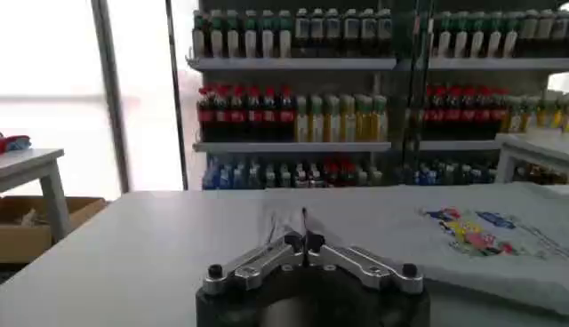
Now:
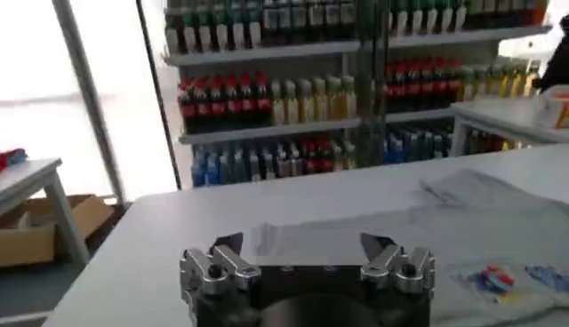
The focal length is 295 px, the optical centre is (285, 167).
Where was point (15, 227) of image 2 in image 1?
[19, 222]
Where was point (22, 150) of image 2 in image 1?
[27, 138]
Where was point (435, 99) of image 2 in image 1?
[476, 128]
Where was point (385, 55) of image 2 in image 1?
[424, 75]
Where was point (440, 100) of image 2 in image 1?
[482, 131]
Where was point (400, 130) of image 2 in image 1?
[434, 160]
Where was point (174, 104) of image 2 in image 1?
[192, 111]
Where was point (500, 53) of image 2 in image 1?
[550, 87]
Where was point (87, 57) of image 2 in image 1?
[116, 60]
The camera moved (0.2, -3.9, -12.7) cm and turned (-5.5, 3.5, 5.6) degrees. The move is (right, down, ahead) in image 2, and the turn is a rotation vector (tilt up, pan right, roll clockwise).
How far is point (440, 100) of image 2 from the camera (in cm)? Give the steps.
Match in image 1: (482, 131)
Lens distortion: small
With the camera's turn undone = (482, 131) rotated by (5.5, -3.5, -5.6) degrees = (455, 86)
Disparity in x = 455 - 440 = 15 px
Pixels from centre = 455 - 285 = 170 px
Depth = (focal length * move right - pixels from centre * move ahead) / disparity = (295 * 0.2 - 170 * (-12.7)) / 15 = (59 - (-2159)) / 15 = 2218 / 15 = 147.9 cm
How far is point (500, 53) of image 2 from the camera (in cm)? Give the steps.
Match in image 1: (550, 87)
Lens distortion: small
With the camera's turn undone = (550, 87) rotated by (5.5, -3.5, -5.6) degrees = (517, 36)
Disparity in x = 517 - 500 = 17 px
Pixels from centre = 517 - 285 = 232 px
Depth = (focal length * move right - pixels from centre * move ahead) / disparity = (295 * 0.2 - 232 * (-12.7)) / 17 = (59 - (-2946.4)) / 17 = 3005.4 / 17 = 176.8 cm
